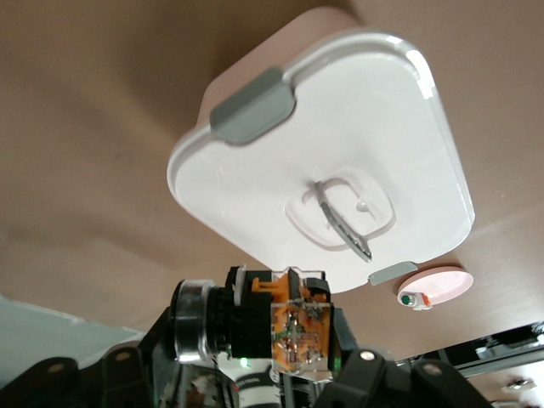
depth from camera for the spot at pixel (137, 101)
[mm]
Approx. 389 millimetres.
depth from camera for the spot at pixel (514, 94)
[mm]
Approx. 429 millimetres.
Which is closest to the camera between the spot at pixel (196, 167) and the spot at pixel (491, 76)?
The spot at pixel (196, 167).
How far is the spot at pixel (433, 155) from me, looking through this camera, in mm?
Approx. 289 millimetres.
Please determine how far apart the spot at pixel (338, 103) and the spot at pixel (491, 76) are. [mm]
Approx. 291 millimetres.
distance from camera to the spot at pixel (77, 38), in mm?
Approx. 332 millimetres.
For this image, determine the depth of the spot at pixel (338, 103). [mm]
Approx. 241 millimetres.
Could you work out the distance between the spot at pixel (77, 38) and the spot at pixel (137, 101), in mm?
Approx. 82 millimetres.
